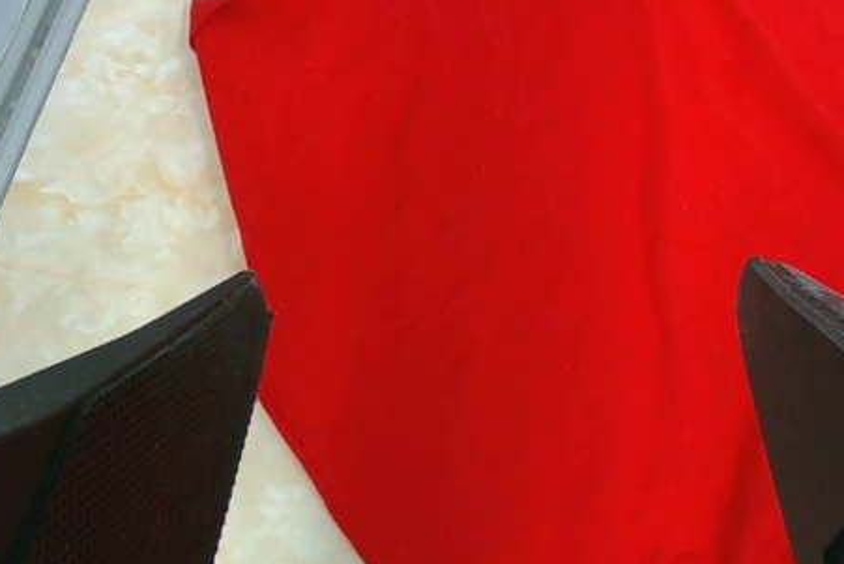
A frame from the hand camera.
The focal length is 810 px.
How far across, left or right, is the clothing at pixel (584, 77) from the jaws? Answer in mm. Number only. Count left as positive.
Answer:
-40
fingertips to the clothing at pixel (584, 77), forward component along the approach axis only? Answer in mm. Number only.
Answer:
256
